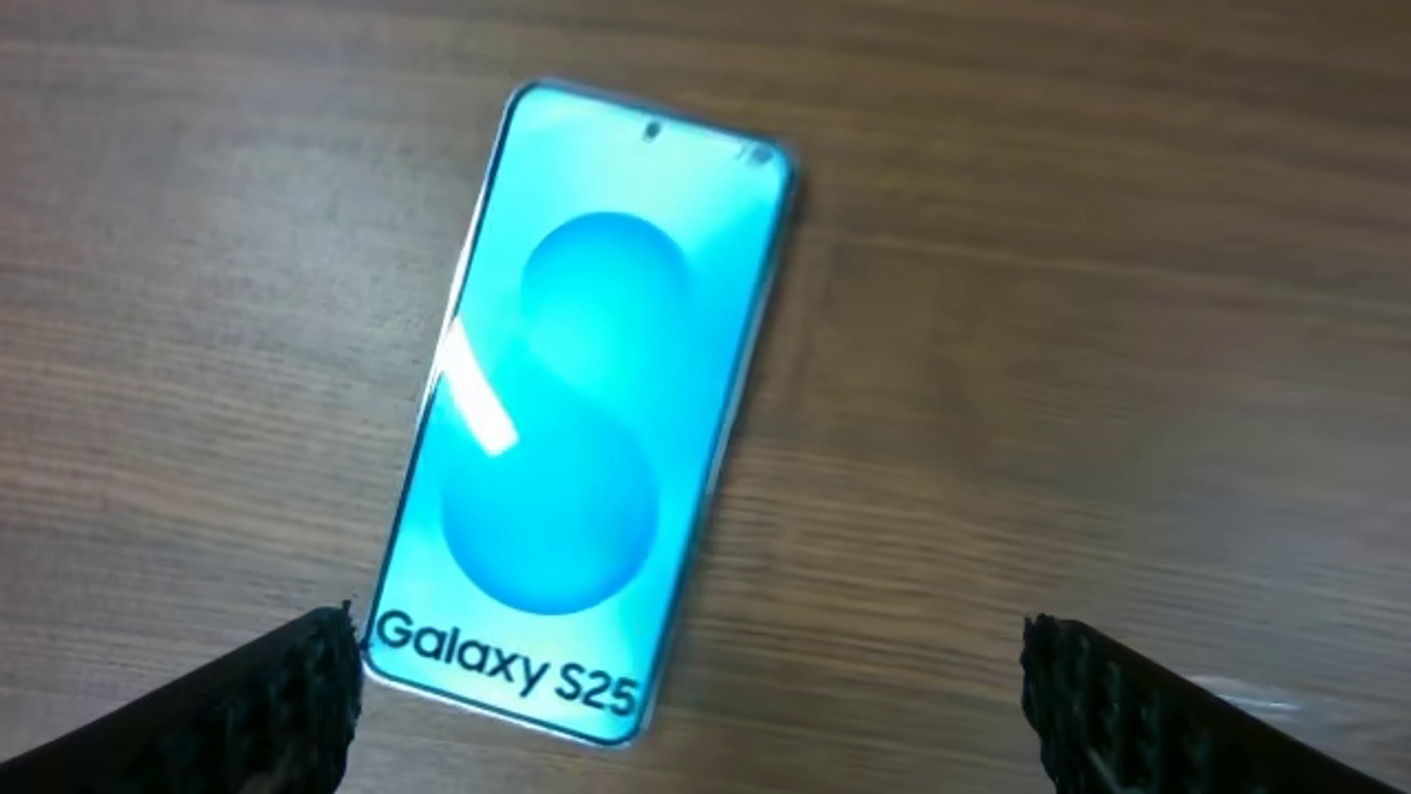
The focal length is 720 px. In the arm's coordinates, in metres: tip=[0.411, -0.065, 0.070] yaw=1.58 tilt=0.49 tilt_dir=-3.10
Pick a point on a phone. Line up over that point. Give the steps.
Phone: pixel (585, 398)
Spot straight below the gripper: (708, 550)
Offset right in the image: about -0.029 m
Offset up in the image: about 0.036 m
Image right, in the arm's axes = (cos(yaw), sin(yaw)) = (cos(1.58), sin(1.58)) = (-0.009, 1.000)
Image up, in the arm's axes = (-sin(yaw), cos(yaw)) = (-1.000, -0.009)
Move = offset right * image right + offset up * image up = -0.029 * (-0.009, 1.000) + 0.036 * (-1.000, -0.009) = (-0.036, -0.029) m
Goal = tip + move = (0.411, -0.065) + (-0.036, -0.029) = (0.375, -0.094) m
Length of the move = sqrt((-0.036)^2 + (-0.029)^2) = 0.046 m
Lined up before the move (within 0.02 m)? 0.046 >= 0.02, so no
